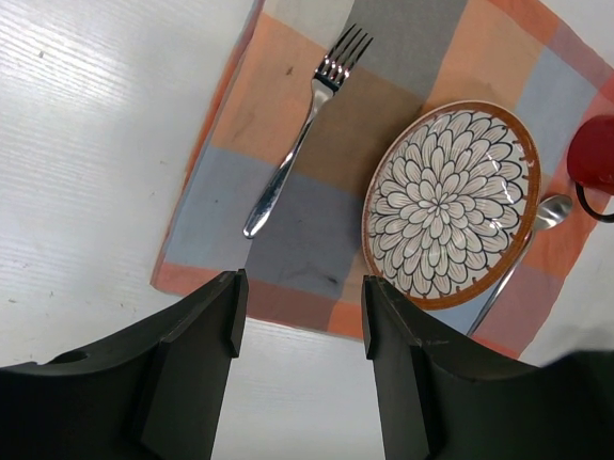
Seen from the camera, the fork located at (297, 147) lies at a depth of 0.351 m.
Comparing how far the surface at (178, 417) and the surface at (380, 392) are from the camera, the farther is the surface at (380, 392).
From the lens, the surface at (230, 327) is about 0.137 m away.
